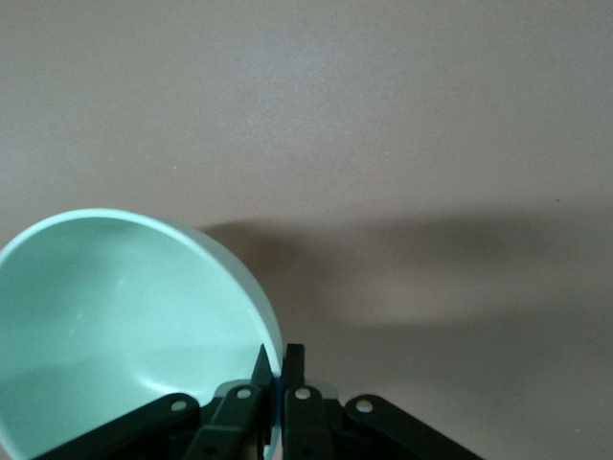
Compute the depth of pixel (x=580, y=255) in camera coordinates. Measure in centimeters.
19 cm
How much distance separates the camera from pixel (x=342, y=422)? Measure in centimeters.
11 cm
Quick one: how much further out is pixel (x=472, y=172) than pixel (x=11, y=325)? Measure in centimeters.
4 cm
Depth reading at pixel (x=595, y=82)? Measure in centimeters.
17 cm
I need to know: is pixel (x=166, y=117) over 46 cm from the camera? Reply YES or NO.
NO
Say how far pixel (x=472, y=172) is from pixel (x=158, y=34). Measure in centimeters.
19 cm
